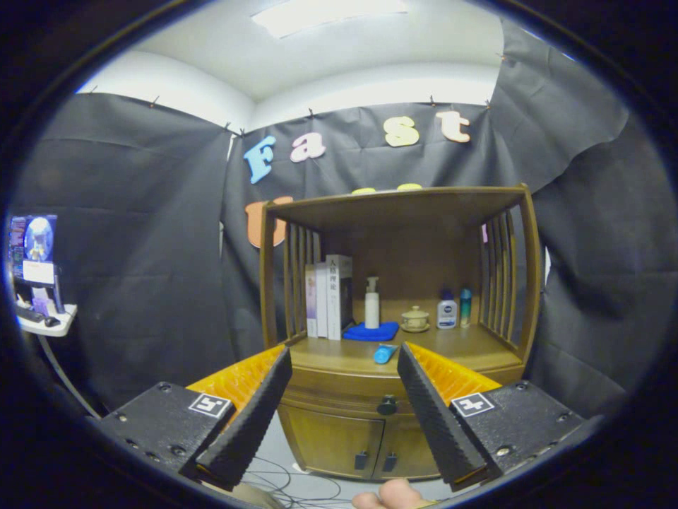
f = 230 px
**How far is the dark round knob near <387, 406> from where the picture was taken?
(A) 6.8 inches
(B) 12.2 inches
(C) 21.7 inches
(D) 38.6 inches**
(B) 12.2 inches

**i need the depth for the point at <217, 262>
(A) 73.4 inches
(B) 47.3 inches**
(B) 47.3 inches

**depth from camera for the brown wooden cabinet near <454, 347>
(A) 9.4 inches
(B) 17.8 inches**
(B) 17.8 inches

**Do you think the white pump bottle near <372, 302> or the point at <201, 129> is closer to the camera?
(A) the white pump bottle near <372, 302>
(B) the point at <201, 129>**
(A) the white pump bottle near <372, 302>

